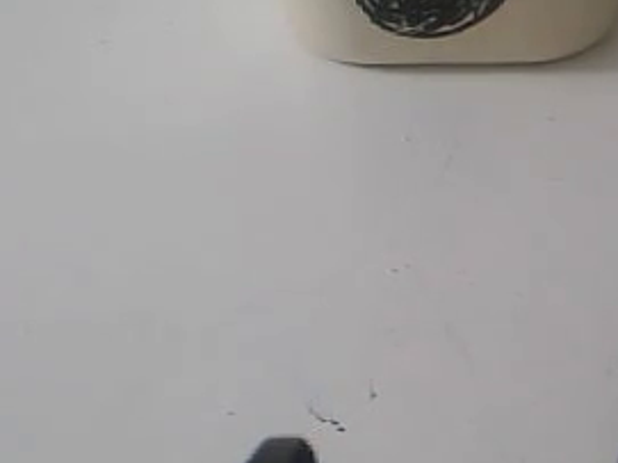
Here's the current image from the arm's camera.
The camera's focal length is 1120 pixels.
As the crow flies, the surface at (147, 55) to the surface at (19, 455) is 9.5 inches.
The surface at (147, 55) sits 20.9 inches from the camera.
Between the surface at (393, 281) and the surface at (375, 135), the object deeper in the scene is the surface at (375, 135).
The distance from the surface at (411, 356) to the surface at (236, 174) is 5.0 inches.
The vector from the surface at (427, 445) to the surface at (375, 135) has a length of 6.7 inches.
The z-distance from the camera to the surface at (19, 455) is 13.3 inches.
